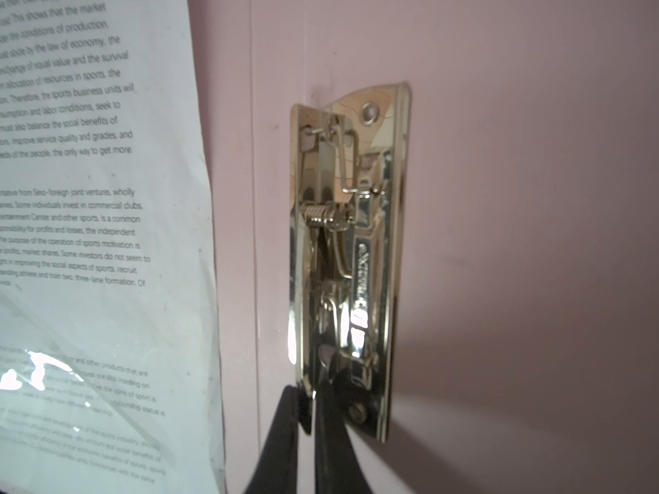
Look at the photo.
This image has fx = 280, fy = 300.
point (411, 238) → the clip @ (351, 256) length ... 0.7in
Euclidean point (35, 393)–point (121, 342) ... 2.9in
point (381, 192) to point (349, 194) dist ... 0.4in
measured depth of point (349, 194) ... 3.1in
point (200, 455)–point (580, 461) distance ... 5.4in
